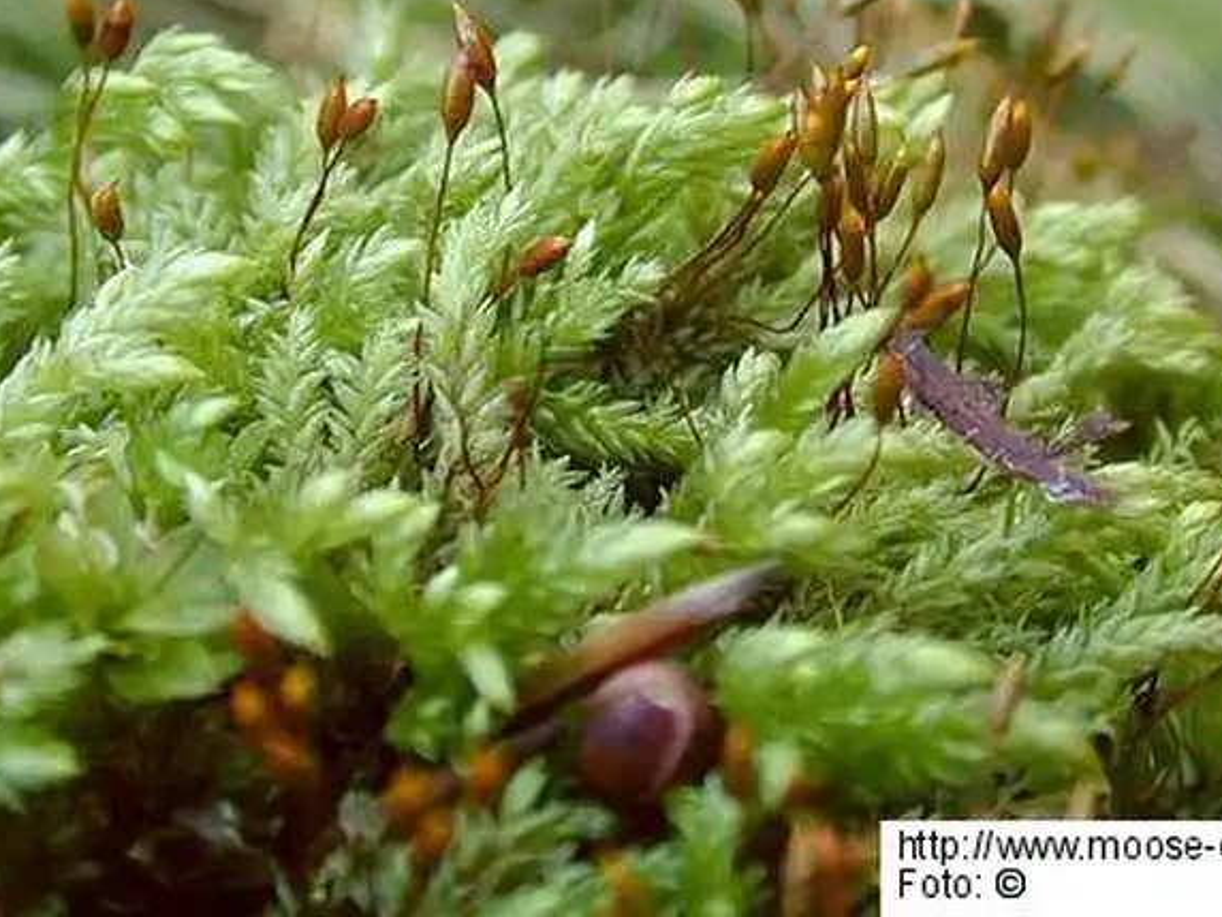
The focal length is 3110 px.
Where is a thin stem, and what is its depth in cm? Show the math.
Location: (75, 191)
Edges: (69, 306), (86, 63)
Size in the image = sqrt((86 - 69)^2 + (306 - 63)^2) = 244 px
Real size: about 1.4 cm
Depth = focal length * real size / size in the image = 3110 * 1.4 / 244 = 17.8 cm
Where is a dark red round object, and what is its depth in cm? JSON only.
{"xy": [646, 736], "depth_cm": 14.7}
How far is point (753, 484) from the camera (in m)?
0.156
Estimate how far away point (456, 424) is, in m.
0.160
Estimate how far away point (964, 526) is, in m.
0.163
